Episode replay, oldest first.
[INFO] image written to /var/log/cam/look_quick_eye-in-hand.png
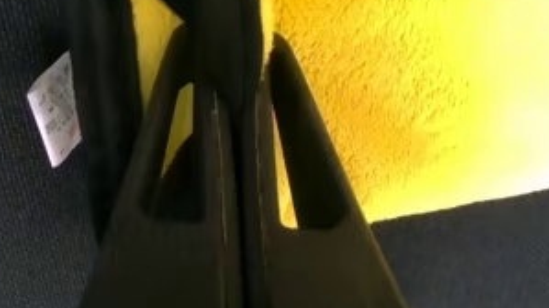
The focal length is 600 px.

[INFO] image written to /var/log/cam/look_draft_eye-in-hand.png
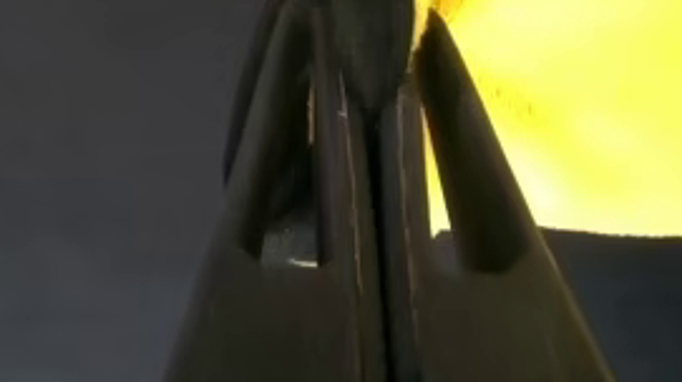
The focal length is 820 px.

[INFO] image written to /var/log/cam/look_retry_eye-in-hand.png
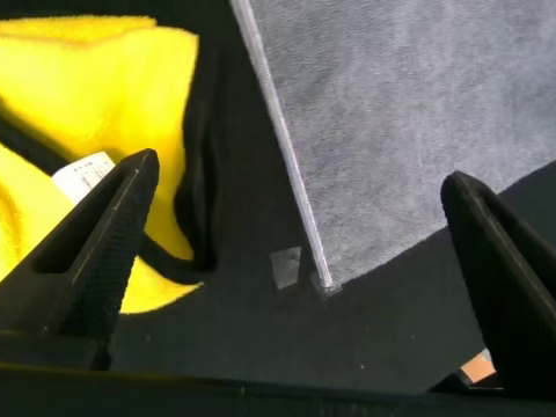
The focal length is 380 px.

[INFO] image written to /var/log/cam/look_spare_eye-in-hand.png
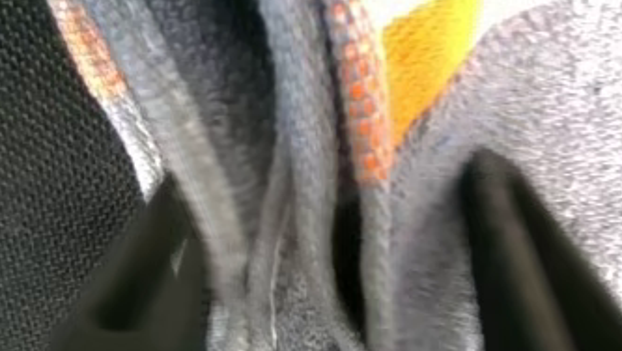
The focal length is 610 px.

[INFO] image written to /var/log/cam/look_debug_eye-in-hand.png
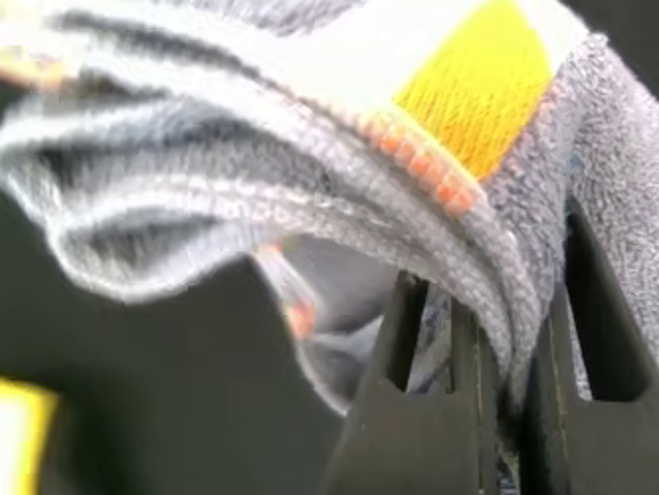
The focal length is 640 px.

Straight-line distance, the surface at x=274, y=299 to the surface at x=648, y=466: 21 cm.
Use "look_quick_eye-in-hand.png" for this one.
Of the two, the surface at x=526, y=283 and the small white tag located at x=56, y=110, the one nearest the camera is the small white tag located at x=56, y=110.
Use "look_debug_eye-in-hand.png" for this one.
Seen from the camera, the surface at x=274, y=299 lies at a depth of 28 cm.
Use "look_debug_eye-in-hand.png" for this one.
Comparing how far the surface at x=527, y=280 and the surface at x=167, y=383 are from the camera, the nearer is the surface at x=527, y=280.
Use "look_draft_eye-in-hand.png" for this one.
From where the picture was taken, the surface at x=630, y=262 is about 21 cm away.
